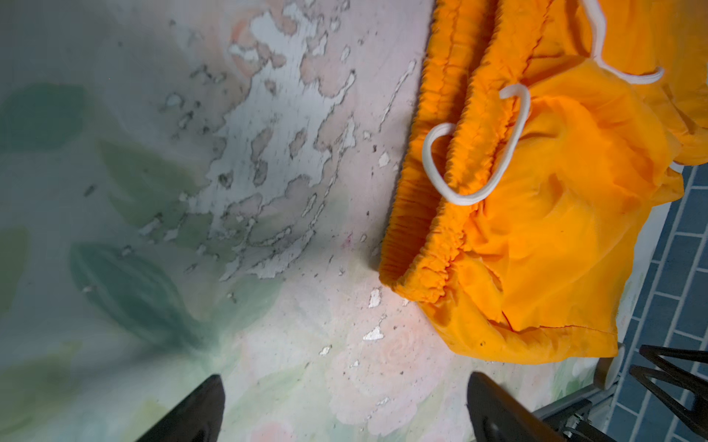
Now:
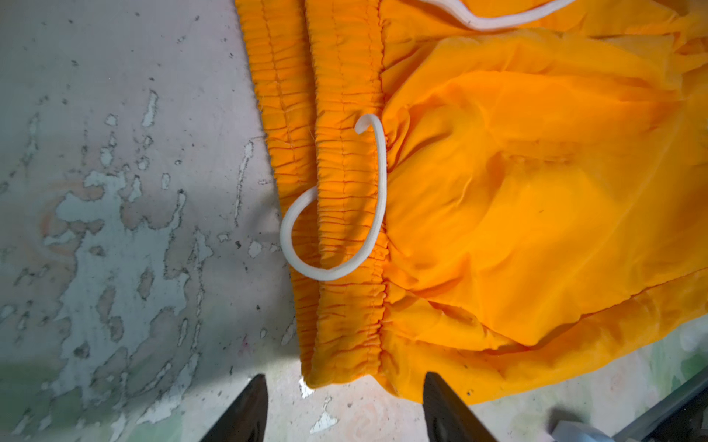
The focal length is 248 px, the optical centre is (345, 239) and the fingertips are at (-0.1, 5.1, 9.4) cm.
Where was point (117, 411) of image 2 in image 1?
[235, 253]
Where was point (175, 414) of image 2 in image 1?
[278, 278]
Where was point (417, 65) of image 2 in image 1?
[566, 68]
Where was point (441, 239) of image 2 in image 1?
[521, 215]
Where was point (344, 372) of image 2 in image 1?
[422, 288]
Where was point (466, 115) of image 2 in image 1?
[565, 129]
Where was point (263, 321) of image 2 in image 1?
[366, 227]
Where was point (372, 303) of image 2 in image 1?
[456, 243]
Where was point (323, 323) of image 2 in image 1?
[434, 237]
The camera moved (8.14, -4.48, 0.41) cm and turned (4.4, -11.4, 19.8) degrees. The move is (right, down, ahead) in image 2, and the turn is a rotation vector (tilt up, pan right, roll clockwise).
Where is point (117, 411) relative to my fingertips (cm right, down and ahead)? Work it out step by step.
In image 1: (235, 253)
Lens distortion: small
Corrected for the turn = (235, 253) rotated by (-4.4, 11.4, -19.8) degrees = (302, 297)
Disparity in x = 302 - 117 = 185 px
Pixels from centre = 302 - 345 = -43 px
Depth = (focal length × move right - pixels from centre × move ahead) / disparity = (248 × 8.14 - (-43) × 0.41) / 185 = (2018.72 - (-17.63)) / 185 = 2036.35 / 185 = 11.0 cm
Right of the camera ≈ -10.1 cm
Down from the camera ≈ 7.1 cm
From the fingertips = (right, down, depth) - fingertips = (-10.1, 7.1, 11.0) - (-0.1, 5.1, 9.4) = (-10.0, 2.0, 1.6) cm
Would the fingertips close on that exact spot? no
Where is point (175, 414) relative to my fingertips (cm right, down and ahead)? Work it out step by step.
In image 1: (278, 278)
Lens distortion: small
Corrected for the turn = (278, 278) rotated by (-4.4, 11.4, -19.8) degrees = (347, 308)
Disparity in x = 347 - 175 = 172 px
Pixels from centre = 347 - 345 = 2 px
Depth = (focal length × move right - pixels from centre × move ahead) / disparity = (248 × 8.14 - 2 × 0.41) / 172 = (2018.72 - 0.82) / 172 = 2017.9 / 172 = 11.7 cm
Right of the camera ≈ -8.0 cm
Down from the camera ≈ 7.7 cm
From the fingertips = (right, down, depth) - fingertips = (-8.0, 7.7, 11.7) - (-0.1, 5.1, 9.4) = (-7.9, 2.6, 2.3) cm
Would the fingertips close on that exact spot? no
